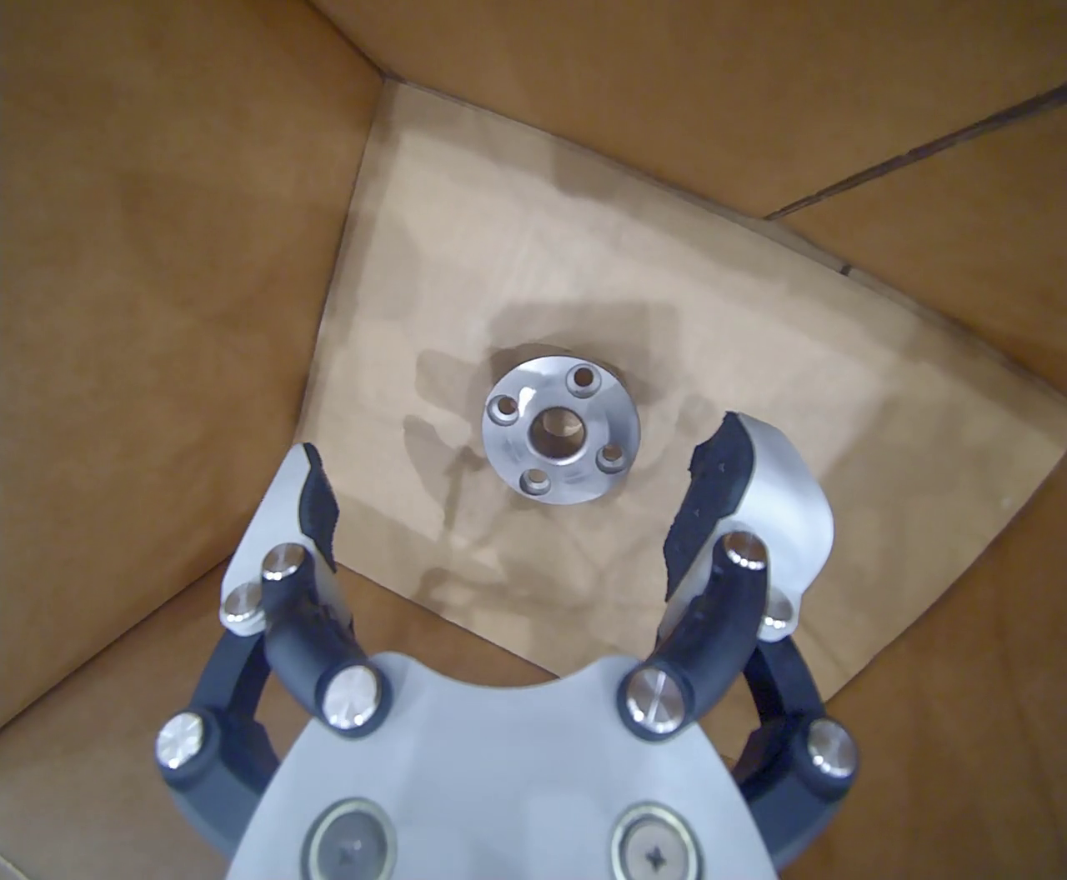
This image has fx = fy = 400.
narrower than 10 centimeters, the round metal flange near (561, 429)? Yes
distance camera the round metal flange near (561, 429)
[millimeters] 156 millimeters
